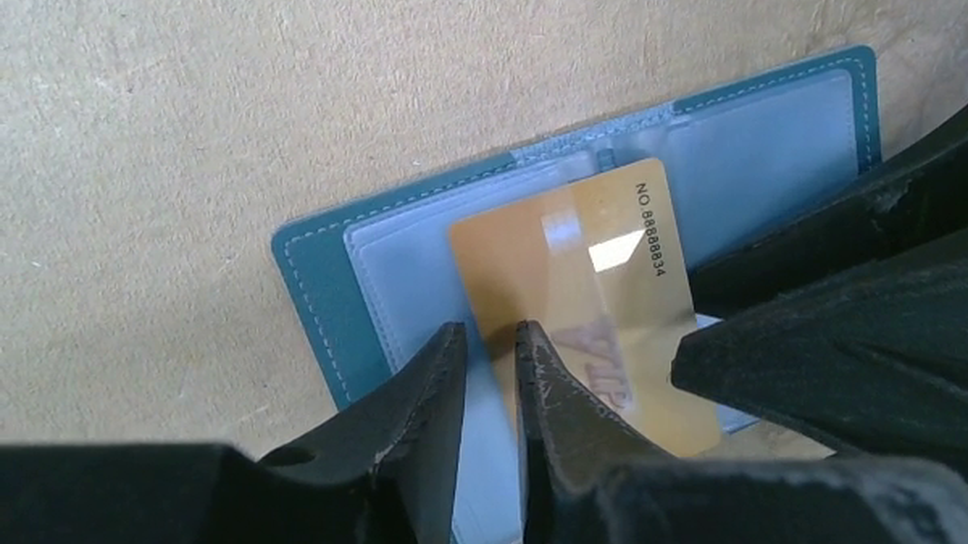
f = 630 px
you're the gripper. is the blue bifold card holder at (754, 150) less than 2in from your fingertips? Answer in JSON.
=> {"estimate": false}
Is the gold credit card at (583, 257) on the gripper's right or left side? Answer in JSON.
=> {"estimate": "right"}
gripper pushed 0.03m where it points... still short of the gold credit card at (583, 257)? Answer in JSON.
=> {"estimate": false}
